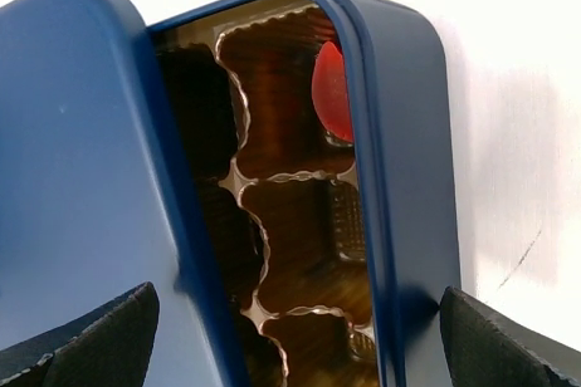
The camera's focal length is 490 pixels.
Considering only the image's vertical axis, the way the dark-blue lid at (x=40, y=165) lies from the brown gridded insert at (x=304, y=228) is up.
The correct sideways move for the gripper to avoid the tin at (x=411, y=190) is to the left.
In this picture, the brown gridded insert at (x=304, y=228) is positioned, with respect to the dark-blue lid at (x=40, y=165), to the right.
